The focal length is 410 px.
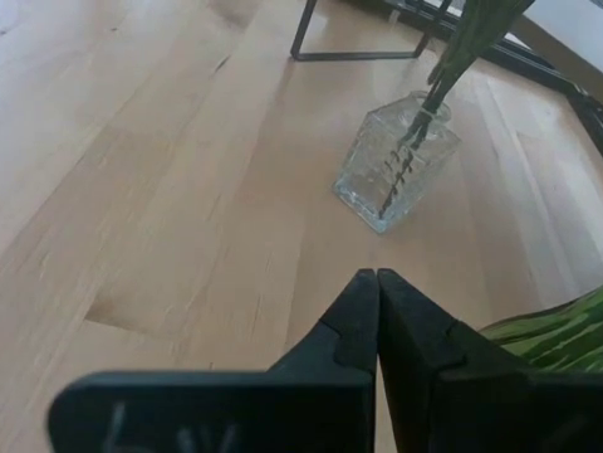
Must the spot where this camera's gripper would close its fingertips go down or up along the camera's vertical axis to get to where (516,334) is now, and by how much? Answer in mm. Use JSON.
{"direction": "down", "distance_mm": 35}

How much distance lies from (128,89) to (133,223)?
0.121m

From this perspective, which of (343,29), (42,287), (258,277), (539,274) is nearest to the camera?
(42,287)

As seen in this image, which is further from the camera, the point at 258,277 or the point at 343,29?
the point at 343,29

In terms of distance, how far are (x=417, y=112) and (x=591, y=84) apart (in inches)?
3.77

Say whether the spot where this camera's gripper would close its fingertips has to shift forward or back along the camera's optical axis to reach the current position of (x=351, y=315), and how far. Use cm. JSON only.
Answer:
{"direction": "back", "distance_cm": 2.9}

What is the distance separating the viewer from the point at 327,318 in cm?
7.7

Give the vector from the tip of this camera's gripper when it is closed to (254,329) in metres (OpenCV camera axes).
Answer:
(-0.043, 0.035, 0.105)

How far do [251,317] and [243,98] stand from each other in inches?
7.61

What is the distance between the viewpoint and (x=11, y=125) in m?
0.249

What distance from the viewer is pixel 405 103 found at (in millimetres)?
257

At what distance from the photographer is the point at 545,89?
23.04 inches

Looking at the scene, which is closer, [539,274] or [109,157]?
[109,157]

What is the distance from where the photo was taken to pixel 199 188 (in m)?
0.261

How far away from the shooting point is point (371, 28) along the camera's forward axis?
1.669ft

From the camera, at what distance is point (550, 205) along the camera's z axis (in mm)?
383

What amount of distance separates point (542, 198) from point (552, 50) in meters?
0.207

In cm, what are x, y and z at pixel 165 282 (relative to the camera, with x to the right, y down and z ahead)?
(-6.9, 2.9, 21.5)

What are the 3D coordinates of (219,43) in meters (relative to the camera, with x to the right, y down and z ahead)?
(-0.074, -0.167, 0.377)

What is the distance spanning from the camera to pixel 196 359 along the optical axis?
0.195 metres

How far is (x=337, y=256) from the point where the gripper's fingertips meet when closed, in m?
0.153

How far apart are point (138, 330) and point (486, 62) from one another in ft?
1.942

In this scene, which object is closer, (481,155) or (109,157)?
(109,157)

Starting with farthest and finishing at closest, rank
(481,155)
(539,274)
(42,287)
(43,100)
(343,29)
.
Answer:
(343,29), (481,155), (539,274), (43,100), (42,287)

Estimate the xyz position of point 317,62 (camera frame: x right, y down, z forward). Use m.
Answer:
(0.017, -0.166, 0.411)

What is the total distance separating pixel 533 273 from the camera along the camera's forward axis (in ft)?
1.018

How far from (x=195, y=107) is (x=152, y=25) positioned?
112 mm
